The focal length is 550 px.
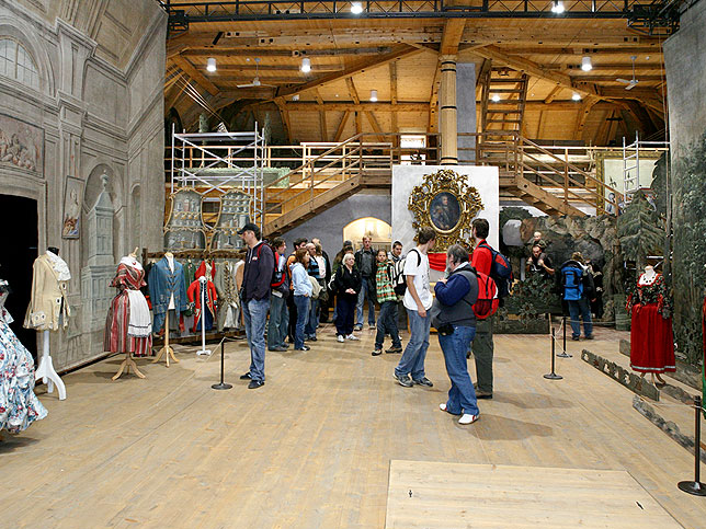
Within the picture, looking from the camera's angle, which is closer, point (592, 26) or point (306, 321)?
point (306, 321)

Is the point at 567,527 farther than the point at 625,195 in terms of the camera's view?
No

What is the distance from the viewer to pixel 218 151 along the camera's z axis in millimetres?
18255

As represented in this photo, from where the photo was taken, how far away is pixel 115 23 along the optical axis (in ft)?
25.5

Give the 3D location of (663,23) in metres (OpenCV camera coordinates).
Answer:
(4.47, -3.48, 8.08)

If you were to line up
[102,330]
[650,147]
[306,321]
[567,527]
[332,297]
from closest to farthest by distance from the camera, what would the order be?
[567,527] < [102,330] < [306,321] < [332,297] < [650,147]

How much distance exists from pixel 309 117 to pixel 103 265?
14.4 m

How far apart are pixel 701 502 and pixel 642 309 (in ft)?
10.3

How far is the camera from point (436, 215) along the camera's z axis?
10859mm

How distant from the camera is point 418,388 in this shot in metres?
5.89

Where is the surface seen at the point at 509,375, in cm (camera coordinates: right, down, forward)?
(187, 133, 664)

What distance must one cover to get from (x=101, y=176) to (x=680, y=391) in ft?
24.3

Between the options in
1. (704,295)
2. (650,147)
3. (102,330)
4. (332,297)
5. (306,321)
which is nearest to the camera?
(704,295)

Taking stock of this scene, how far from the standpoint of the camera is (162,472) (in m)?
3.50

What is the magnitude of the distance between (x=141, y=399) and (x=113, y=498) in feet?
7.62

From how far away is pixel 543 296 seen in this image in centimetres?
1099

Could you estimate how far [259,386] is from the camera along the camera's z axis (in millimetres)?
5842

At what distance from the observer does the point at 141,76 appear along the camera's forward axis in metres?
8.63

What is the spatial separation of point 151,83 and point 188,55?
5334mm

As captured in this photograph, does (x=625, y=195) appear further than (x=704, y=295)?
Yes

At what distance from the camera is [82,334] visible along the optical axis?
23.1 feet

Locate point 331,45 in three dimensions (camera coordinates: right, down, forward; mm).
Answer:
(-561, -5647, 14034)

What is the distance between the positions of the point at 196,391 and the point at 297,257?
329cm
